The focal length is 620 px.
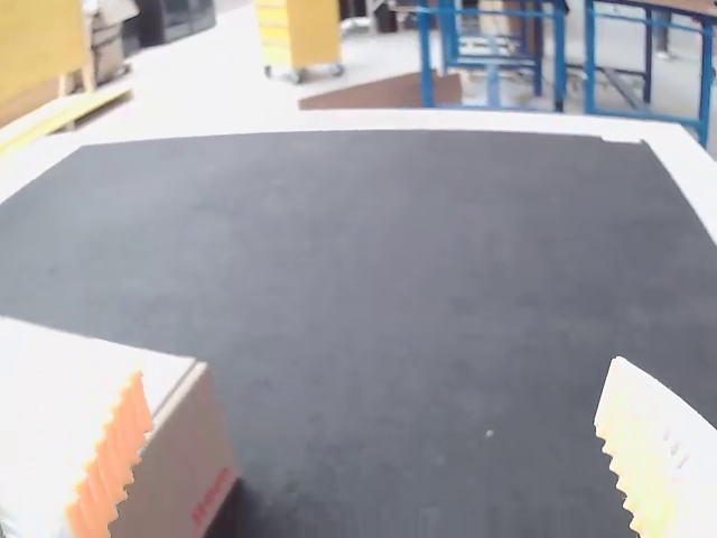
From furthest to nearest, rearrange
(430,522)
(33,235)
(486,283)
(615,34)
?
(615,34) → (33,235) → (486,283) → (430,522)

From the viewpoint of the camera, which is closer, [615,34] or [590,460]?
[590,460]

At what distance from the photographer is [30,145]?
46.53 inches

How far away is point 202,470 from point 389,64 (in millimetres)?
4953

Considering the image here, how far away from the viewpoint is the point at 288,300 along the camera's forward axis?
52.4cm

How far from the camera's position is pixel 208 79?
4.930 meters

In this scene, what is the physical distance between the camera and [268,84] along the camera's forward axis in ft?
14.530

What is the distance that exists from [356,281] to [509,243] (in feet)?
0.523

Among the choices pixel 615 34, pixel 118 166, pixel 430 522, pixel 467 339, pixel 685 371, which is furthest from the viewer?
pixel 615 34

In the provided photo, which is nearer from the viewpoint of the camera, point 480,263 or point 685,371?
point 685,371

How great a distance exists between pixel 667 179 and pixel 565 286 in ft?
1.142

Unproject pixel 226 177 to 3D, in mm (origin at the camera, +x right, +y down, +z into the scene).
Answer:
(-190, -142, 811)

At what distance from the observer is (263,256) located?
0.599 metres

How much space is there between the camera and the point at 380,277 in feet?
1.803

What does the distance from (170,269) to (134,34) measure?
7.069m

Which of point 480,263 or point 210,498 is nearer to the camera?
point 210,498

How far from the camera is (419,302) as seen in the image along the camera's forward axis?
1.670ft

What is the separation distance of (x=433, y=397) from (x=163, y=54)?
23.170ft

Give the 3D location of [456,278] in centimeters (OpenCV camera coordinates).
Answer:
(7.8, -0.3, 53.9)

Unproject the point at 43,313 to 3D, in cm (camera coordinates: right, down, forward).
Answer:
(-31.9, 3.0, 52.9)

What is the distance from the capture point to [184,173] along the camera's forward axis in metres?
0.851

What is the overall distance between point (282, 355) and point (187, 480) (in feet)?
0.565

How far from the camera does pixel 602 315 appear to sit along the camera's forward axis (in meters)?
0.471
